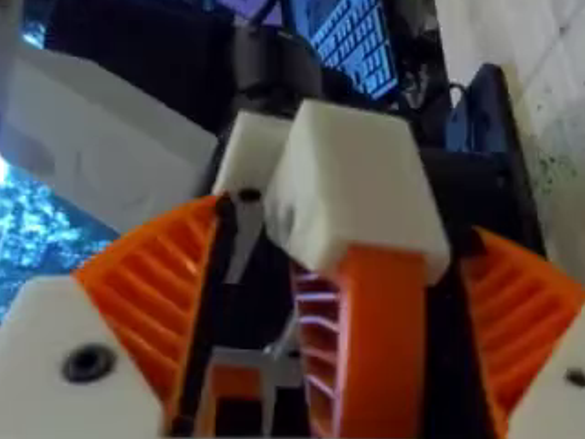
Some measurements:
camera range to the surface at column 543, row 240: 36.3 cm.
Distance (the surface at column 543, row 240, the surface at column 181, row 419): 28.6 cm.
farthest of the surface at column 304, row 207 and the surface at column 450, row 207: The surface at column 450, row 207.
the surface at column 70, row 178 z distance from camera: 24.9 cm.
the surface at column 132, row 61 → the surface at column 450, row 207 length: 19.6 cm.
